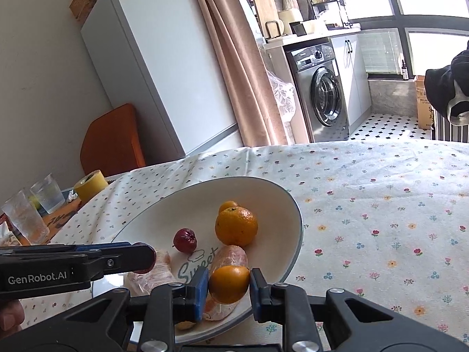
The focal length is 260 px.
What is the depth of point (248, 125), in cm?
119.3
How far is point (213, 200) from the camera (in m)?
0.298
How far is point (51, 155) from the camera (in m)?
1.091
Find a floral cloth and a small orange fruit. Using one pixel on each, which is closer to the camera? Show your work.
Floral cloth: at (402, 220), depth ≈ 20.2 cm
Small orange fruit: at (235, 223), depth ≈ 23.0 cm
Compare the depths: 20.2 < 23.0
Closer to the camera: floral cloth
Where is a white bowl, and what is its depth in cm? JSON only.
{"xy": [193, 208], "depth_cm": 30.2}
